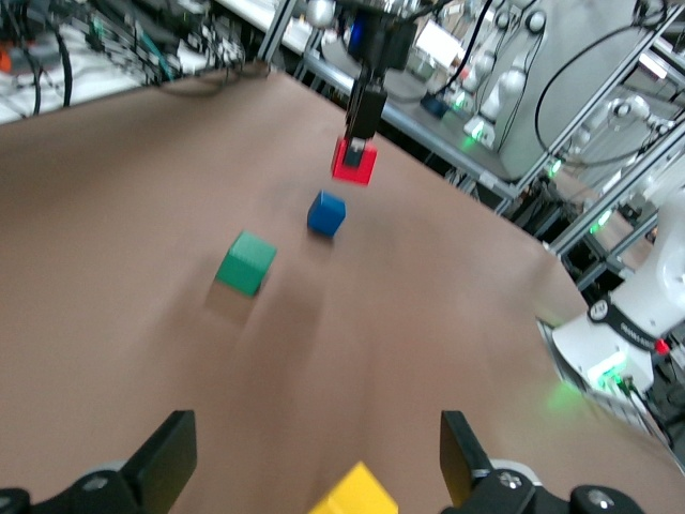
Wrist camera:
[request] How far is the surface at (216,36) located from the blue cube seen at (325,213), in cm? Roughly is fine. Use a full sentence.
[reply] The surface at (216,36) and the blue cube seen at (325,213) sit about 85 cm from each other.
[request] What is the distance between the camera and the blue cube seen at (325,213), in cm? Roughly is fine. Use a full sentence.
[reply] The distance between the lens and the blue cube seen at (325,213) is 70 cm.
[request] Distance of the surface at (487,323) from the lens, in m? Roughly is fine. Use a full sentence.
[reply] From the viewpoint of this photo, the surface at (487,323) is 0.81 m away.
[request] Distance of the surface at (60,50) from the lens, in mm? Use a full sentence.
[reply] The depth of the surface at (60,50) is 616 mm.
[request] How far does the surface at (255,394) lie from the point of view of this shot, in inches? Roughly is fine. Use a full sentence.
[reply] Measured from the camera, the surface at (255,394) is 16 in away.
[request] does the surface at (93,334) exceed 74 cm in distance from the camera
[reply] No.
